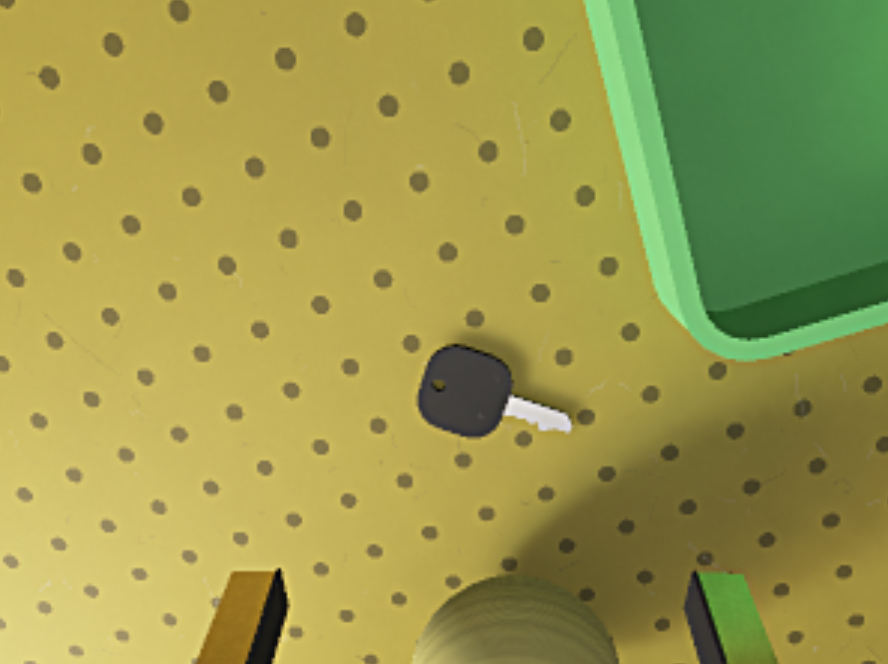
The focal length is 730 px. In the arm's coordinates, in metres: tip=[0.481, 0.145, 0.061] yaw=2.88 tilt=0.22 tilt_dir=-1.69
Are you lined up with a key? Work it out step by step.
Key: at (476, 396)
Spot straight below the gripper: (495, 413)
Error right in the image ≈ -0.006 m
Error up in the image ≈ 0.006 m
Image right, in the arm's axes = (cos(yaw), sin(yaw)) = (cos(2.88), sin(2.88)) = (-0.966, 0.259)
Image up, in the arm's axes = (-sin(yaw), cos(yaw)) = (-0.259, -0.966)
Move = error right × image right + error up × image up = -0.006 × (-0.966, 0.259) + 0.006 × (-0.259, -0.966) = (0.004, -0.007) m
Goal = tip + move = (0.481, 0.145) + (0.004, -0.007) = (0.485, 0.138) m
Distance to move = √(0.004² + (-0.007)²) = 0.008 m
Lined up (within 0.02 m)? 0.008 < 0.02, so yes
